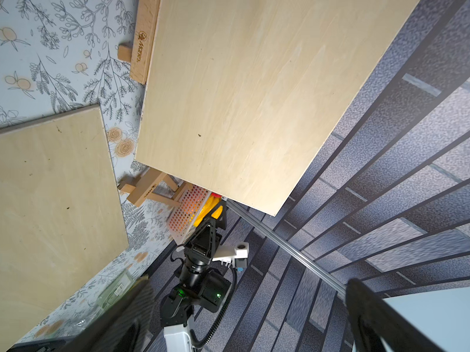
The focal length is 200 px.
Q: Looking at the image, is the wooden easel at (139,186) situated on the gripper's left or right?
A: left
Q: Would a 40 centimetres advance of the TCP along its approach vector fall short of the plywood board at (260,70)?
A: no
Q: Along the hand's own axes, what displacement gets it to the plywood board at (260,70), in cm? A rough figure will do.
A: 2 centimetres to the right, then 9 centimetres up, then 22 centimetres forward
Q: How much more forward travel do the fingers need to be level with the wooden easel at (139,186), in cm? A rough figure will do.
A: approx. 34 centimetres
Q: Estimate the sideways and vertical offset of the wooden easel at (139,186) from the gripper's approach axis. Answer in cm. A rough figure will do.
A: 25 centimetres to the left, then 14 centimetres down
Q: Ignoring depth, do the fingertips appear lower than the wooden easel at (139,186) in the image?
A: yes
